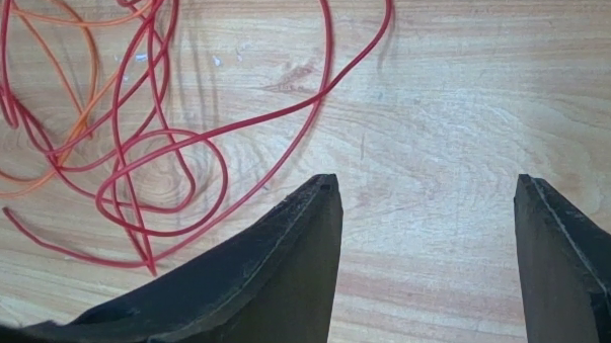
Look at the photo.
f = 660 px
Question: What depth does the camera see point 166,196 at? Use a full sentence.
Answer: Point 166,196 is at a depth of 29.6 cm.

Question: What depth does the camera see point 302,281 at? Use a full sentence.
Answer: Point 302,281 is at a depth of 11.2 cm.

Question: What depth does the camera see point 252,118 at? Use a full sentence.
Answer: Point 252,118 is at a depth of 26.6 cm.

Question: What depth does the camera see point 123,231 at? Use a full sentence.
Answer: Point 123,231 is at a depth of 31.1 cm.

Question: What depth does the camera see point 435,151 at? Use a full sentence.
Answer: Point 435,151 is at a depth of 23.1 cm.

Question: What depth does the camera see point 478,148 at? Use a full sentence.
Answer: Point 478,148 is at a depth of 22.2 cm.

